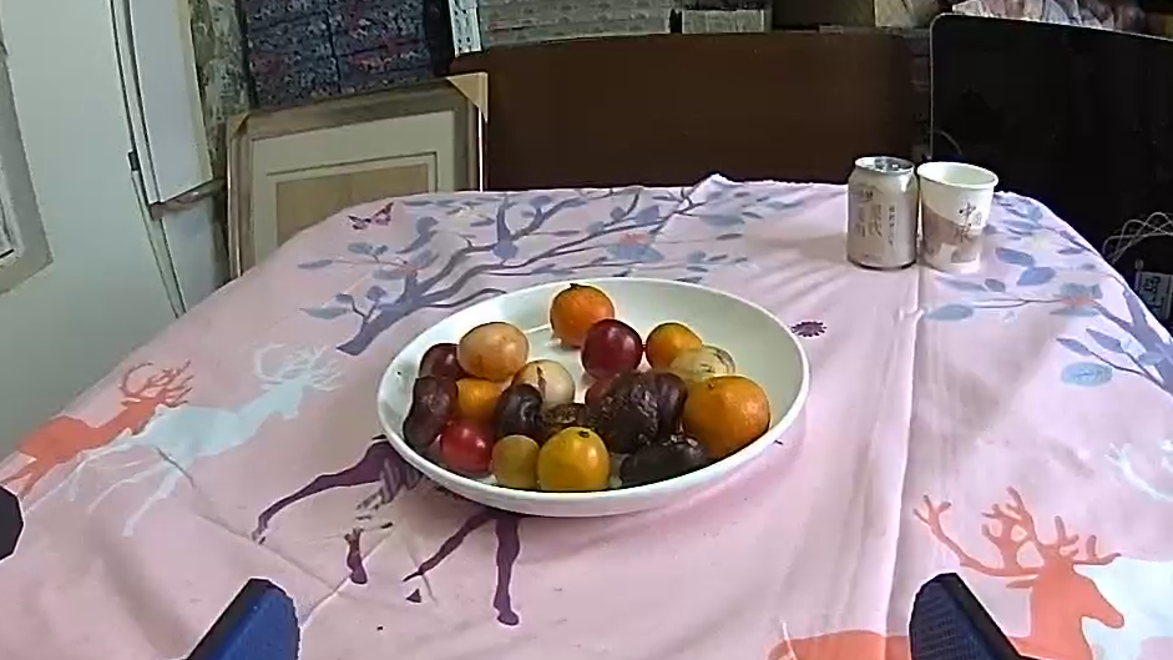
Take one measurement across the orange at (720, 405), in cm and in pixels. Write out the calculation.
Physical size ≈ 4.0 cm
Edges: (704, 381), (746, 446)
Size in the image = √((746 - 704)² + (446 - 381)²) = 77 px
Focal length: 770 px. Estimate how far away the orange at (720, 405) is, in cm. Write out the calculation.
Distance = focal length · physical size / size in the image = 770 · 4.0 / 77 = 40.0 cm
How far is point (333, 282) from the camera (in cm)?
71.6
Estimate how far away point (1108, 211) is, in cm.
115.4
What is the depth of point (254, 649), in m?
0.099
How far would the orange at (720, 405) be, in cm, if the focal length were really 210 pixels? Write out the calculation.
Distance = focal length · physical size / size in the image = 210 · 4.0 / 77 = 10.9 cm
